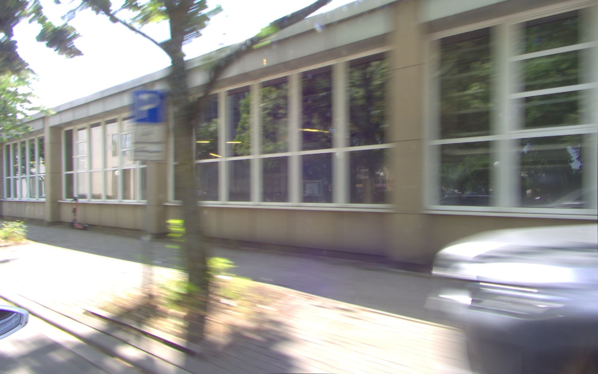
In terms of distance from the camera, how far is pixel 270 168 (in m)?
9.41

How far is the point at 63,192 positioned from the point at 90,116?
441cm

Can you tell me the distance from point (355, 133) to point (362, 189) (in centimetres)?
1643

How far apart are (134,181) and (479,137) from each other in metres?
10.8

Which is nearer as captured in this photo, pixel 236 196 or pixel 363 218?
pixel 363 218

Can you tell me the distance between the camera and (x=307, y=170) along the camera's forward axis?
8341mm

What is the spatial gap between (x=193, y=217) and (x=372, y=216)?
358 centimetres

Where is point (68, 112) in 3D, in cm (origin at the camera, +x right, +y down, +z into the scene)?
(-935, -314, 1238)

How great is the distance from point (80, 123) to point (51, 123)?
1817mm

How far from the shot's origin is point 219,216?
27.3 feet

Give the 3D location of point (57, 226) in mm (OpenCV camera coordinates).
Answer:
(-10139, 1352, 12793)

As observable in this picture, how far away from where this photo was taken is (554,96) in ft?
15.9

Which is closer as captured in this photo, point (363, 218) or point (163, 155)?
point (163, 155)

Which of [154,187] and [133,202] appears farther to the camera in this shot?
[133,202]

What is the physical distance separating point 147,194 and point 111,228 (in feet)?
10.7

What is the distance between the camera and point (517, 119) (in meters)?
4.95

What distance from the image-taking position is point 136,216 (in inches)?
413

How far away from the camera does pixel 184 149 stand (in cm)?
376

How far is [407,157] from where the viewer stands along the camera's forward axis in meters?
5.36

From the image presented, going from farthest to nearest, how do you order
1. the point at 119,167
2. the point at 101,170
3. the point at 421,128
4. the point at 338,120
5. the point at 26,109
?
1. the point at 101,170
2. the point at 119,167
3. the point at 26,109
4. the point at 338,120
5. the point at 421,128

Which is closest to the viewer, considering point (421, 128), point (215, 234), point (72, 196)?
point (421, 128)

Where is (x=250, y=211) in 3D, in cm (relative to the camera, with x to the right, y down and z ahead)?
(-124, 46, 774)

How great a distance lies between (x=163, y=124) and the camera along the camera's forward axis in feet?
12.8
